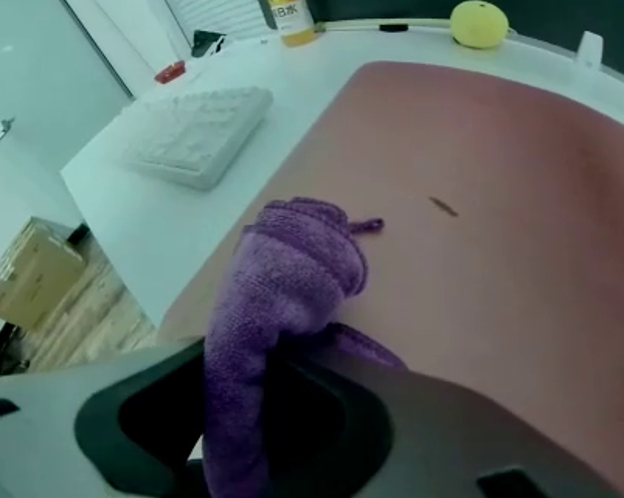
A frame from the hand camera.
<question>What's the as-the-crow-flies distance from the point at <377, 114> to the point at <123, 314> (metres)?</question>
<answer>1.374</answer>
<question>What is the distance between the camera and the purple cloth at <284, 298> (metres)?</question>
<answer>0.084</answer>
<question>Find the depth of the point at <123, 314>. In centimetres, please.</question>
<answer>96.5</answer>
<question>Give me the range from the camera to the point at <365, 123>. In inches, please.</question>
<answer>8.0</answer>
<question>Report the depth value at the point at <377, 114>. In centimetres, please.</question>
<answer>20.7</answer>
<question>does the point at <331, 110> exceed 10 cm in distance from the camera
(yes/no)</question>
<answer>Yes.</answer>
